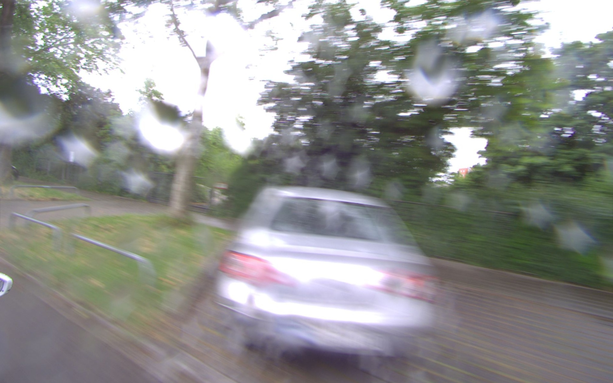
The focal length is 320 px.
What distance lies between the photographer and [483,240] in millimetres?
7308

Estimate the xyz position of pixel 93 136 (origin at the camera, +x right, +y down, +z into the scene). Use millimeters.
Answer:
(-13015, -3742, 19148)

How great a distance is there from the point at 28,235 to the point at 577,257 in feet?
34.8

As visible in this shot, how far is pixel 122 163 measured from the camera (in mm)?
14982

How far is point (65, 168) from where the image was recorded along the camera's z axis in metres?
21.0

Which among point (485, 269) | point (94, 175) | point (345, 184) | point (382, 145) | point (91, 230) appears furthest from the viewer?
point (94, 175)

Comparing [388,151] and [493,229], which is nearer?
[493,229]

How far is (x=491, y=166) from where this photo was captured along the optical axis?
61.2 ft

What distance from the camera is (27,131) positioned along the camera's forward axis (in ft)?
72.1

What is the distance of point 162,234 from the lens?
6.55 metres

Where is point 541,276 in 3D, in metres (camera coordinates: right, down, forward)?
(5.03, 1.59, 6.78)

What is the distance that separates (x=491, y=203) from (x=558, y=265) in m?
1.76

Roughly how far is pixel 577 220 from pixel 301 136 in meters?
7.15

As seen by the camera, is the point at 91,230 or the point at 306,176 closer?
the point at 91,230

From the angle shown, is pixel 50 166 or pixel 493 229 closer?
pixel 493 229

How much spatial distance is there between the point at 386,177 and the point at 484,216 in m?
2.61

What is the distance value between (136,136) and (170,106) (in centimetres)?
295

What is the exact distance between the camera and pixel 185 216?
750 cm

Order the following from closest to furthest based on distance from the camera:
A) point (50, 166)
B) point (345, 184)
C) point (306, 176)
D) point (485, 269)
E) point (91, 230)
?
point (91, 230), point (485, 269), point (345, 184), point (306, 176), point (50, 166)

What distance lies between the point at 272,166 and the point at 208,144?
877cm

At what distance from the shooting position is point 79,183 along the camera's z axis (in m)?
17.7

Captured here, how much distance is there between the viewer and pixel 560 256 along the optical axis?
21.8 feet

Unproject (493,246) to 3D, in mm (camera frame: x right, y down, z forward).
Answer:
(4241, 1020, 7186)
